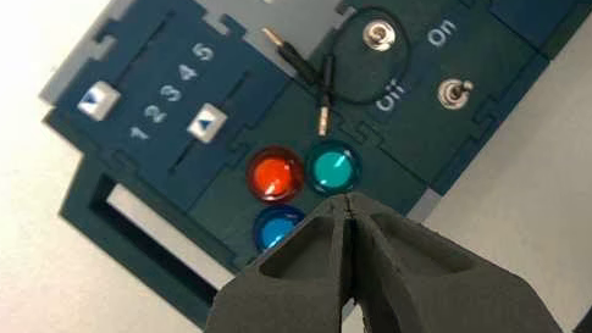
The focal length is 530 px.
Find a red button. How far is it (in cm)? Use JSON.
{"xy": [276, 166], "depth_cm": 29.8}
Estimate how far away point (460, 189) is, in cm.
38.9
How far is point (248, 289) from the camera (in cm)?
8.3
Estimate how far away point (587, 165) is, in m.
0.39
